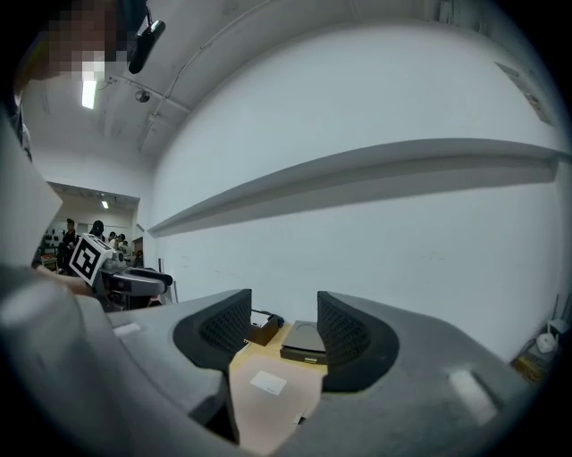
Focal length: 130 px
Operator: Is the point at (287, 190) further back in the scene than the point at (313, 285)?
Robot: yes
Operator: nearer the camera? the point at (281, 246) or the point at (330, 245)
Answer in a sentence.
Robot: That would be the point at (330, 245).
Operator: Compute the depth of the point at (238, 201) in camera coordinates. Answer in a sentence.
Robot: It's roughly 838 mm from the lens.
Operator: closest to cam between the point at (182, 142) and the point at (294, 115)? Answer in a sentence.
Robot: The point at (294, 115) is the nearer one.
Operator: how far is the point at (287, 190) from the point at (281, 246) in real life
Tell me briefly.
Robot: roughly 289 mm
